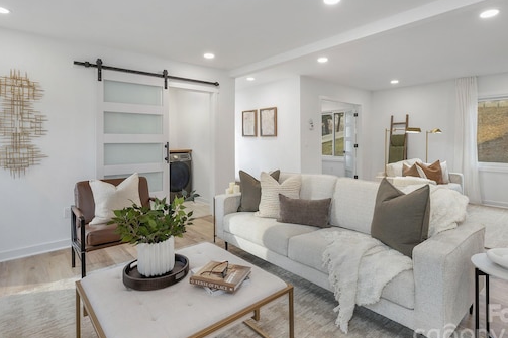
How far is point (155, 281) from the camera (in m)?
1.579
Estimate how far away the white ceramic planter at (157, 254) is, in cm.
159.8
